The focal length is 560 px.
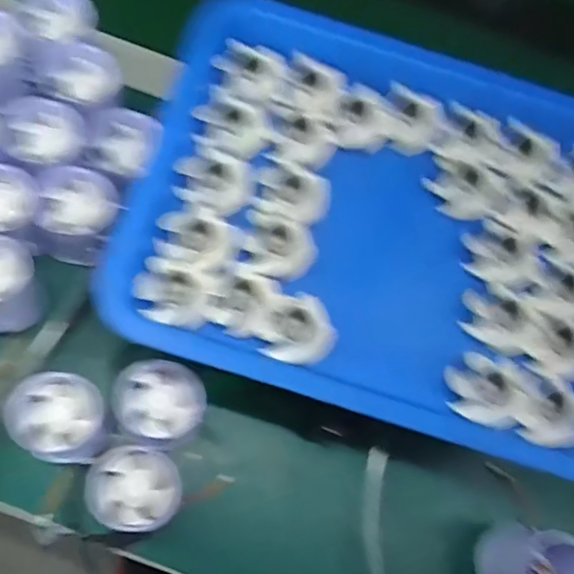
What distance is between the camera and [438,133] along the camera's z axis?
425 millimetres

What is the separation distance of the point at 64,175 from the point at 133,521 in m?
0.245

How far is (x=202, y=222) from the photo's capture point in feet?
1.183

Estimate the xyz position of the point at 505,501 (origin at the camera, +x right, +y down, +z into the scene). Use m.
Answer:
(0.159, 0.160, 0.419)

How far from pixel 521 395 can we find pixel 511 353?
2.9 cm

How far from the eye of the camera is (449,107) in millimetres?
428

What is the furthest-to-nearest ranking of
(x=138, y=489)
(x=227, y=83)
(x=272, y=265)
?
(x=227, y=83) > (x=272, y=265) > (x=138, y=489)

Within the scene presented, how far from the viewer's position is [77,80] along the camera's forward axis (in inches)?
16.87

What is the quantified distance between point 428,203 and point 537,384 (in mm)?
141

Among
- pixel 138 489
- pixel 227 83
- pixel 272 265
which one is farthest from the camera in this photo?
pixel 227 83

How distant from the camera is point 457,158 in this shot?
42.4 cm

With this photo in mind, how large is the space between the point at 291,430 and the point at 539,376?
16.7cm

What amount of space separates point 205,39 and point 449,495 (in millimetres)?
365

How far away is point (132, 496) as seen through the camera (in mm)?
331

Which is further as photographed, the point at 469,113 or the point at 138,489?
the point at 469,113

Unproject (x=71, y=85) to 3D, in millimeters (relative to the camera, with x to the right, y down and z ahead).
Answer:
(-166, -153, 428)

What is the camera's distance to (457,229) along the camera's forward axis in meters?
0.404

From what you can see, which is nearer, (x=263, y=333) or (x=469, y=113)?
(x=263, y=333)

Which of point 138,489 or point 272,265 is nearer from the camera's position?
point 138,489

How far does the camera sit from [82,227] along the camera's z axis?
399 millimetres

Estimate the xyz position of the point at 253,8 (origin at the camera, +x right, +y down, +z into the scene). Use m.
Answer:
(-0.027, -0.190, 0.412)

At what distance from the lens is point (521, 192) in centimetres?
42.0

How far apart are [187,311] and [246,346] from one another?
0.139 feet
